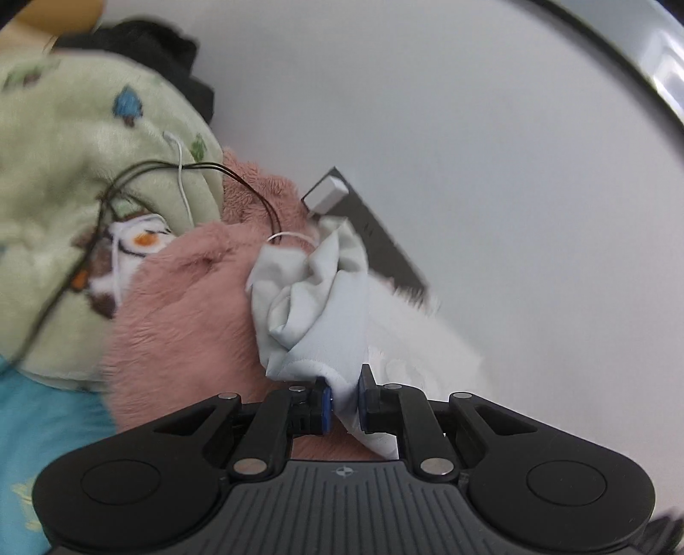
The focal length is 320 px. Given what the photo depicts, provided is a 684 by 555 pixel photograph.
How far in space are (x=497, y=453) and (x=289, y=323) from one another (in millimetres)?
106

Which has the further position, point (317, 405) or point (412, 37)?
point (412, 37)

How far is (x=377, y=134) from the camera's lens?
445 mm

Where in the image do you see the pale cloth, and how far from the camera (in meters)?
[314, 308], 0.154 meters

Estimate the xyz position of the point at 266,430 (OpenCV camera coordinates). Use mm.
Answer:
(-20, 34, 75)

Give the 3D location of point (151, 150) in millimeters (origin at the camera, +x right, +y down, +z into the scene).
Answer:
(-223, -169, 290)

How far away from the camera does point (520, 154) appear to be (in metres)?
0.35

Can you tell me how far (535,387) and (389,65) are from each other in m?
0.54

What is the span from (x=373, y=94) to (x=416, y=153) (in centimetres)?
13.3

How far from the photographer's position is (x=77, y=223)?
0.21 metres

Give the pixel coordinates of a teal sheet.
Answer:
(39, 419)

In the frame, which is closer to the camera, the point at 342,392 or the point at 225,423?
the point at 225,423

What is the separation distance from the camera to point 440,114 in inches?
15.54

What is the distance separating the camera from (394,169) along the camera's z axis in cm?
43.9

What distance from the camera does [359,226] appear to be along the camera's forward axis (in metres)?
0.45

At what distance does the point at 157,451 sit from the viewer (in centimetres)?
5.8

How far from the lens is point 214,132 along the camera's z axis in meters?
0.62

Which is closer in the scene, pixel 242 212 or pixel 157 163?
pixel 157 163

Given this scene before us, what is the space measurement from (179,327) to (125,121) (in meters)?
0.27

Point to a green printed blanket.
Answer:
(81, 171)

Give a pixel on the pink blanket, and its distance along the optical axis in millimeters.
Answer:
(188,308), 193 millimeters
